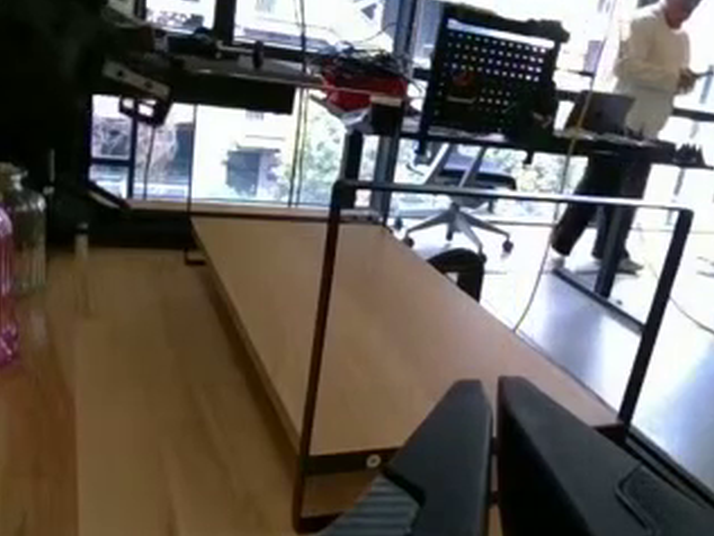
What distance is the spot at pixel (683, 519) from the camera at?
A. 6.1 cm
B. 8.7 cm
A
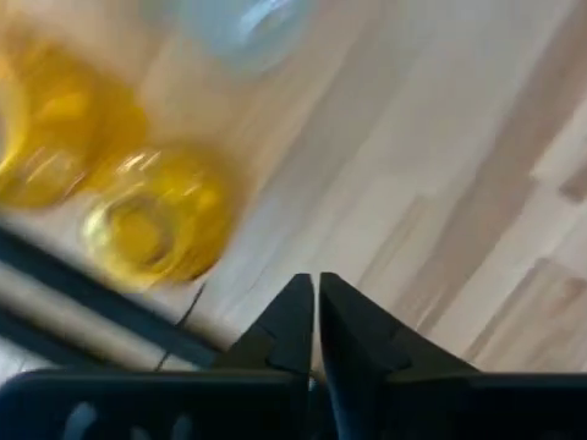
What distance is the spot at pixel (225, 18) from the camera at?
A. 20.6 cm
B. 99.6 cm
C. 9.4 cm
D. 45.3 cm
A
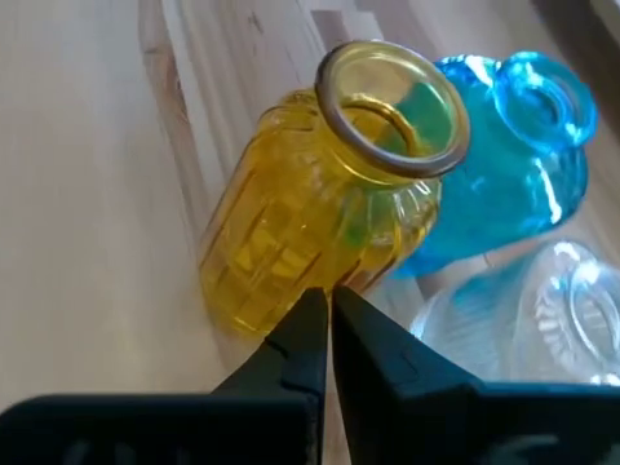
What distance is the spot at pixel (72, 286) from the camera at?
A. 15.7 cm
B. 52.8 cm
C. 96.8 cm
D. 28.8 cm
A
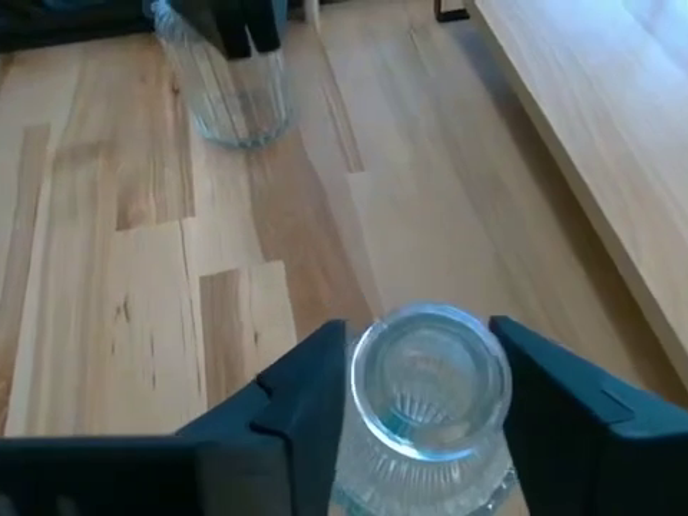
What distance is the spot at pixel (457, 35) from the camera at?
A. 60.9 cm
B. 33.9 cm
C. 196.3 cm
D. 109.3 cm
B
